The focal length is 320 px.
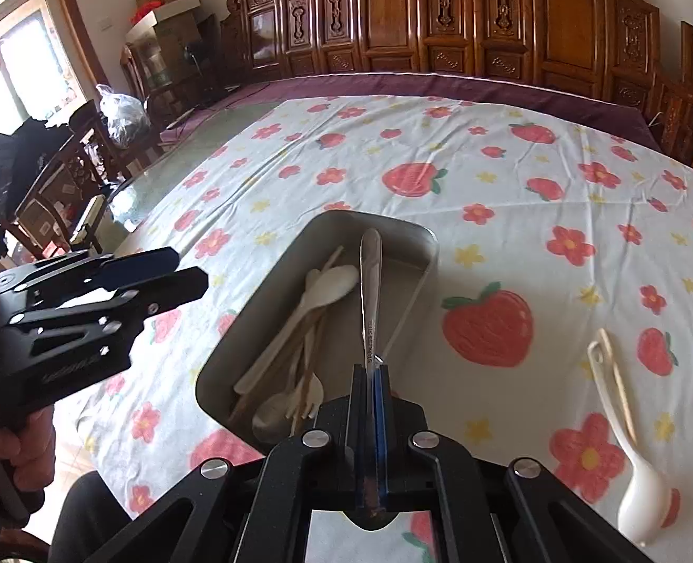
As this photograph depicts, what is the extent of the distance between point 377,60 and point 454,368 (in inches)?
52.66

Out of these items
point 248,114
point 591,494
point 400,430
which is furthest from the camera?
point 248,114

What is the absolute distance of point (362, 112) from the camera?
0.574 metres

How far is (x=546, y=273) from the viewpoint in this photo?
265 millimetres

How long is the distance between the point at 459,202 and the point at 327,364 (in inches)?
9.24

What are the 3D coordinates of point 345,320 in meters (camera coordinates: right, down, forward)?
(-0.001, 0.034, 0.282)

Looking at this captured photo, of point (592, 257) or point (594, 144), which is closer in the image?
point (592, 257)

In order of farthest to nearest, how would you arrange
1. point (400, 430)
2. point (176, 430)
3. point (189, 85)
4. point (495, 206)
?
point (189, 85) > point (495, 206) > point (176, 430) > point (400, 430)

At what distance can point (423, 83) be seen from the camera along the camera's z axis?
934 mm

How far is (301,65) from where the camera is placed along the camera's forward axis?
1314 mm

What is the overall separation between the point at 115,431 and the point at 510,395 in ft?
1.266

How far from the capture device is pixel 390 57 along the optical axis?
1.089 meters

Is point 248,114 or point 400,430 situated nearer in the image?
point 400,430

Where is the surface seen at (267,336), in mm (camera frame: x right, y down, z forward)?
(-71, 48, 280)

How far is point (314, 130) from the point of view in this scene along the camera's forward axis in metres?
0.561

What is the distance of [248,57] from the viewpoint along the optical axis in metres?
1.427

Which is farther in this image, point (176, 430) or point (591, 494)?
point (176, 430)

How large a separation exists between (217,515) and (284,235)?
344mm

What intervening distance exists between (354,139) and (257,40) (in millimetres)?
1433

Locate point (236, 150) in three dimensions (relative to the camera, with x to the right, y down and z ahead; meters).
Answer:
(-0.226, -0.266, 0.595)

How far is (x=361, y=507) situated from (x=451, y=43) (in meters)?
1.340

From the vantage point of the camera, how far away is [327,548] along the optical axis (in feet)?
0.549

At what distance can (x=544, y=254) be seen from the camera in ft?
0.916
